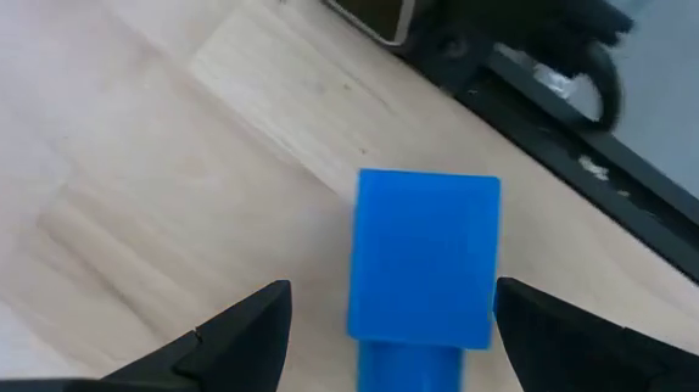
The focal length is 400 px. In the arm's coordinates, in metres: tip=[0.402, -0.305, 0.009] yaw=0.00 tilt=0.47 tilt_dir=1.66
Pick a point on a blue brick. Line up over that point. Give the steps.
Blue brick: at (424, 274)
Going straight down, the gripper lands at: (390, 291)
Gap right in the picture: about 0.007 m
Gap up in the picture: about 0.005 m
Picture right, in the arm's axes = (cos(yaw), sin(yaw)) = (cos(0.00), sin(0.00)) = (1.000, 0.000)
Picture up, in the arm's axes = (-sin(yaw), cos(yaw)) = (0.000, 1.000)
Move = gap right * picture right + gap up * picture up = 0.007 * (1.000, 0.000) + 0.005 * (0.000, 1.000) = (0.007, 0.005) m
New position = tip + move = (0.402, -0.305) + (0.007, 0.005) = (0.409, -0.300) m
Length of the move = sqrt(0.007^2 + 0.005^2) = 0.009 m
Lined up to begin with (within 0.02 m)? 0.009 < 0.02, so yes
